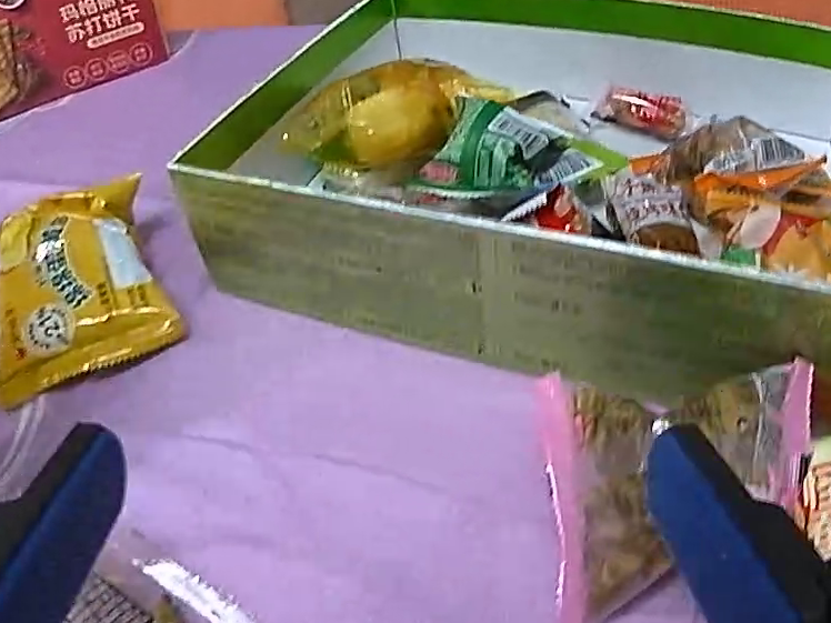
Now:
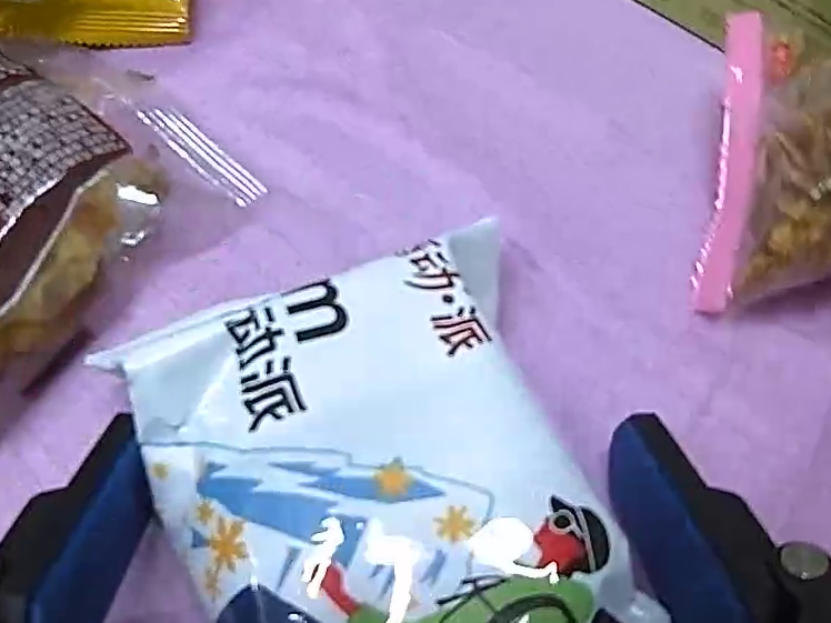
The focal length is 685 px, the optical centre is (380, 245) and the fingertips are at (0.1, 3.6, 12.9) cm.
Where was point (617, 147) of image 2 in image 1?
[476, 516]
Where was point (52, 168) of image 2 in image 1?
out of view
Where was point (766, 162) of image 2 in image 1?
[587, 521]
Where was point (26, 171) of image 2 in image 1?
out of view
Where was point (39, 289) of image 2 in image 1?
out of view
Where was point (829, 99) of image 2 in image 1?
[621, 468]
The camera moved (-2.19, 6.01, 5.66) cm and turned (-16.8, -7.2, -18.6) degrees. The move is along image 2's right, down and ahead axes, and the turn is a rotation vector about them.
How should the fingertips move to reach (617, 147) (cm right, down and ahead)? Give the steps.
Same point in image 1: (476, 516)
Lens distortion: too large to triangulate
Depth ≈ 16.2 cm
Right of the camera ≈ 5.9 cm
Down from the camera ≈ -2.4 cm
Offset = (right, down, depth) − fingertips = (5.9, -2.4, 16.2) − (0.1, 3.6, 12.9) = (5.8, -6.0, 3.3) cm
Would the fingertips close on that exact spot? no
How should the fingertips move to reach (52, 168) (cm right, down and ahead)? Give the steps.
Same point in image 1: out of view, so can't triangulate
Depth ≈ 12.2 cm
Right of the camera ≈ -6.4 cm
Down from the camera ≈ -1.5 cm
Offset = (right, down, depth) − fingertips = (-6.4, -1.5, 12.2) − (0.1, 3.6, 12.9) = (-6.5, -5.1, -0.7) cm
Would the fingertips close on that exact spot? no
